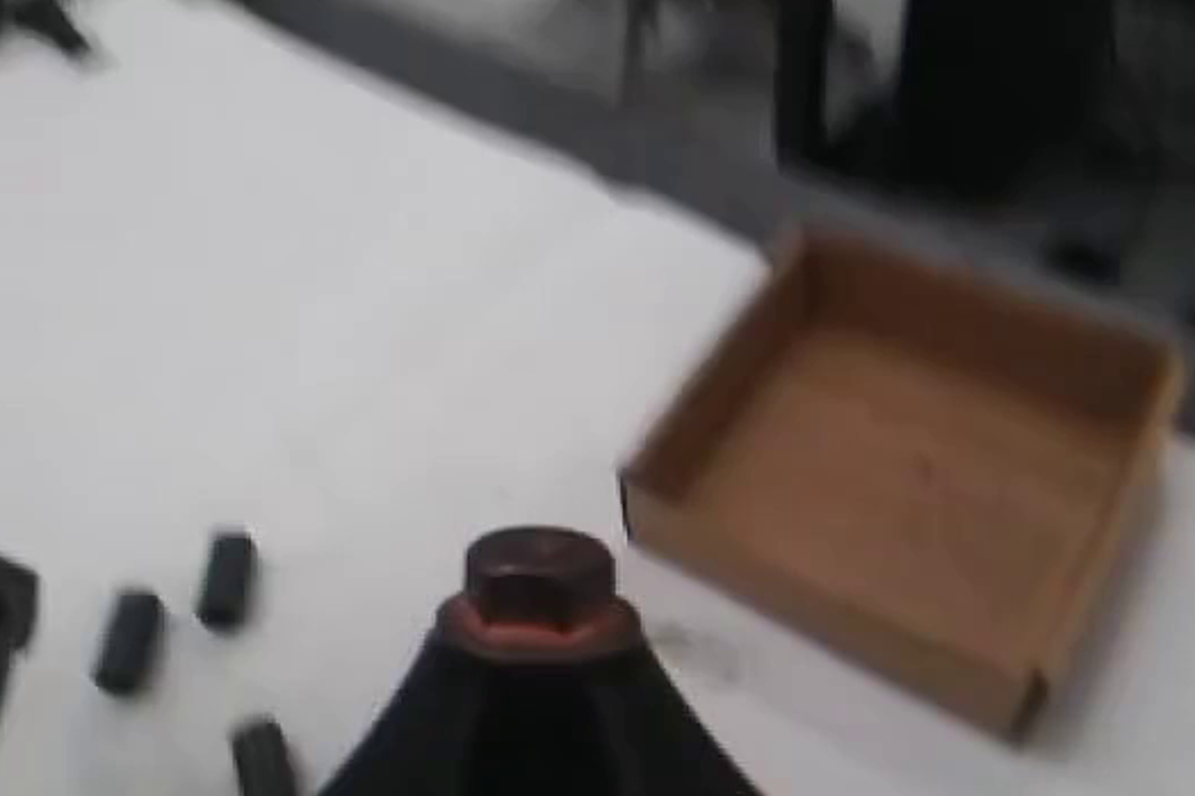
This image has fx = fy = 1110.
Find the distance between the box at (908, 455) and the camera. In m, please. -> 0.449
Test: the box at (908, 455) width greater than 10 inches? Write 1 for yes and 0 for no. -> 0
